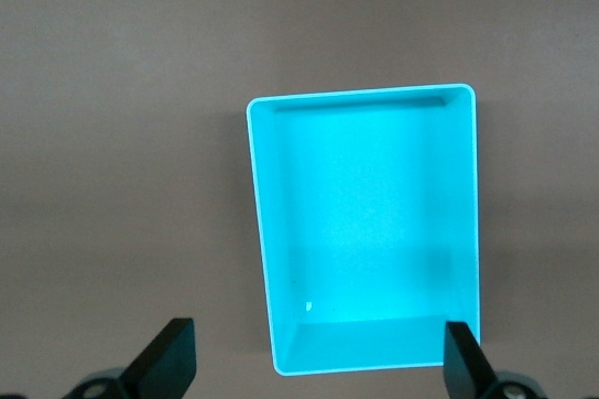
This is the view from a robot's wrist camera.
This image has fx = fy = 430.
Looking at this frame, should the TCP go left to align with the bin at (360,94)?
no
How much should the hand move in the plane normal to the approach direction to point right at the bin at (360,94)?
Move 23 millimetres right and 111 millimetres up.
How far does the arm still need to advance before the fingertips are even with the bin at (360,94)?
310 millimetres in the pointing direction.
